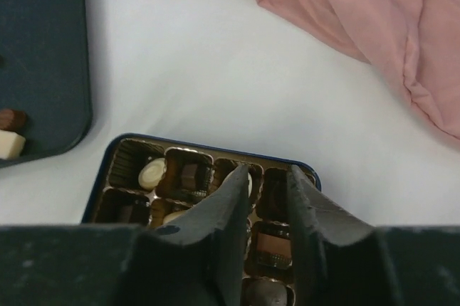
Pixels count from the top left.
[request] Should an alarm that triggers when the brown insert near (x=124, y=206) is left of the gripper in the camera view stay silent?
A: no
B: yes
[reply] A
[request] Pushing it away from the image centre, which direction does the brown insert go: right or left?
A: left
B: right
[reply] A
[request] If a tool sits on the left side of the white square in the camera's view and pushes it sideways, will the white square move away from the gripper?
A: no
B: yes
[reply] A
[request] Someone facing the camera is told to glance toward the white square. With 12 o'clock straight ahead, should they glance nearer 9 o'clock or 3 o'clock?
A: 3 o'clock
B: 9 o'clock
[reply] A
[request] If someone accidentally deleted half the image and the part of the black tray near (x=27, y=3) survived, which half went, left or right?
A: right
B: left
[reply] A
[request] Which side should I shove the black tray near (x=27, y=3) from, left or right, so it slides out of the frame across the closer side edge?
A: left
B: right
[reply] B
